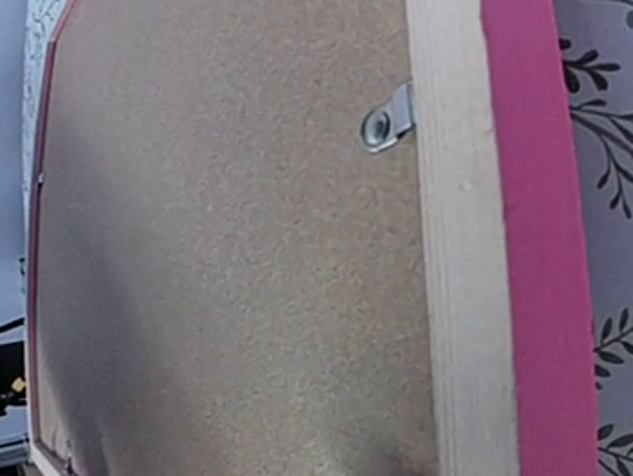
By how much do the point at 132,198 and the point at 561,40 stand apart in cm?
17.7

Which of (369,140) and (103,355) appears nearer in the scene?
(369,140)

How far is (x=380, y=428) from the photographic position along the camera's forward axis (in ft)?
0.396

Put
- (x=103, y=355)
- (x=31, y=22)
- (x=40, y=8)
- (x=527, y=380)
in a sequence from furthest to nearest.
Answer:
(x=31, y=22), (x=40, y=8), (x=103, y=355), (x=527, y=380)

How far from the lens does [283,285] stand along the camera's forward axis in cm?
15.1

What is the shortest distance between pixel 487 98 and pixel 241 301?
0.103 meters

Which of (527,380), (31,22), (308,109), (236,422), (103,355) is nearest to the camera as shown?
(527,380)

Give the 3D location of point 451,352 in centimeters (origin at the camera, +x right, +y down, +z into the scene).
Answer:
(1.9, 1.7, 8.7)

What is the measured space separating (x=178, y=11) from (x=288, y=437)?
0.158 metres

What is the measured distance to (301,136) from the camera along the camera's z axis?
147 millimetres

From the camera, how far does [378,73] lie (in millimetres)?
125

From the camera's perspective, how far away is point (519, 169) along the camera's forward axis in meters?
0.082

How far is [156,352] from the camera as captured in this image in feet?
0.715

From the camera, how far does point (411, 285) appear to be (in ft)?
0.376

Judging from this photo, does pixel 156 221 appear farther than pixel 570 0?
Yes

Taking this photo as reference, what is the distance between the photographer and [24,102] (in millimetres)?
683

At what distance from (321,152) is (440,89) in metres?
0.053

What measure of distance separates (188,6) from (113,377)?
158mm

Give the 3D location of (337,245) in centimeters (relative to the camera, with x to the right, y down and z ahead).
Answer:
(0.5, 0.2, 13.4)

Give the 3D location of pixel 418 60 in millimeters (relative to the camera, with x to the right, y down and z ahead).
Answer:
(16, -28, 95)

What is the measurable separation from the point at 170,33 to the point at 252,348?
0.128 meters

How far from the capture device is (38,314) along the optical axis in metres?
0.397

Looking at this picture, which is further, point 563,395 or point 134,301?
point 134,301
